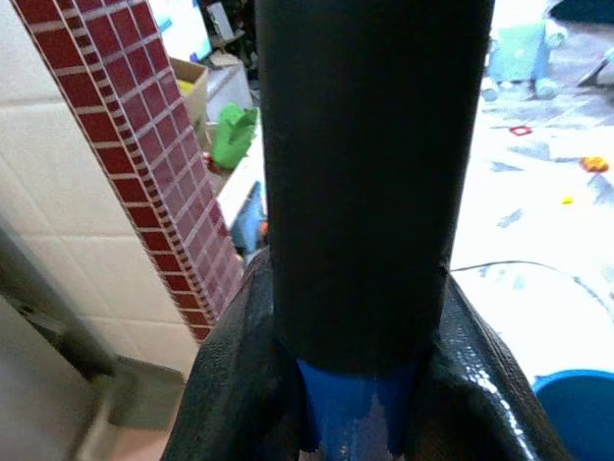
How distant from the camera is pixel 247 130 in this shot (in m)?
1.08

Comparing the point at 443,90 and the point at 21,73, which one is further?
the point at 21,73

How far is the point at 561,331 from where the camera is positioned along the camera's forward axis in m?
0.92

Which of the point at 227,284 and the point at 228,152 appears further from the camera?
the point at 228,152

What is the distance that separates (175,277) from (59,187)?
0.741ft

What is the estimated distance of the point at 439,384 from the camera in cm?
5.8

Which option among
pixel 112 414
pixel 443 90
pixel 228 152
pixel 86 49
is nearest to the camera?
pixel 443 90

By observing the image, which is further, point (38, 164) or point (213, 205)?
point (213, 205)

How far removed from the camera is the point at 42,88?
503 millimetres

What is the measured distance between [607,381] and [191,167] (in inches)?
28.64

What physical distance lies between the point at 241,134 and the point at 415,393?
3.536ft

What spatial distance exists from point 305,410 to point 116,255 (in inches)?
28.18

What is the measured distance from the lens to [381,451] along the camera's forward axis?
0.213ft

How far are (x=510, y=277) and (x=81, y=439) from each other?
1086mm

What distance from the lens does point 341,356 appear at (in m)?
0.06

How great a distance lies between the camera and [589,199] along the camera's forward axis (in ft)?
4.00

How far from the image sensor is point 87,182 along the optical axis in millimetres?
592

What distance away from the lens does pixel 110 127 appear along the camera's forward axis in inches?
20.07

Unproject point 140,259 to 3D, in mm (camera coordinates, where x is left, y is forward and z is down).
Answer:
(286, 687, 50)

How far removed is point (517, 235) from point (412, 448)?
1.25m

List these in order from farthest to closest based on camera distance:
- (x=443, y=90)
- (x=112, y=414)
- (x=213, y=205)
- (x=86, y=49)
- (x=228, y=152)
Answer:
1. (x=228, y=152)
2. (x=112, y=414)
3. (x=213, y=205)
4. (x=86, y=49)
5. (x=443, y=90)

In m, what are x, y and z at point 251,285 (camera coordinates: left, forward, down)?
(0.010, 0.069, 0.009)

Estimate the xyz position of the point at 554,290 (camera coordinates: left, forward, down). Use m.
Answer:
(-0.621, 1.005, 0.150)
